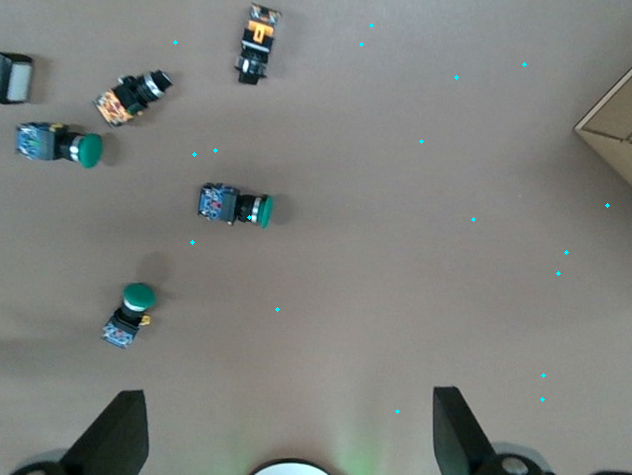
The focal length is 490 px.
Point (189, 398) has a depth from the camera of 66.5 cm.
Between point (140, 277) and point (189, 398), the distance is 18.6 cm.
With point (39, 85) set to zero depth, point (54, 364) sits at 13.1 cm.
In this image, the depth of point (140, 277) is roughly 59.8 cm.
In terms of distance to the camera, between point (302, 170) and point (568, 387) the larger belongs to point (568, 387).
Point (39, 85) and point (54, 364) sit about 35.7 cm from each other.
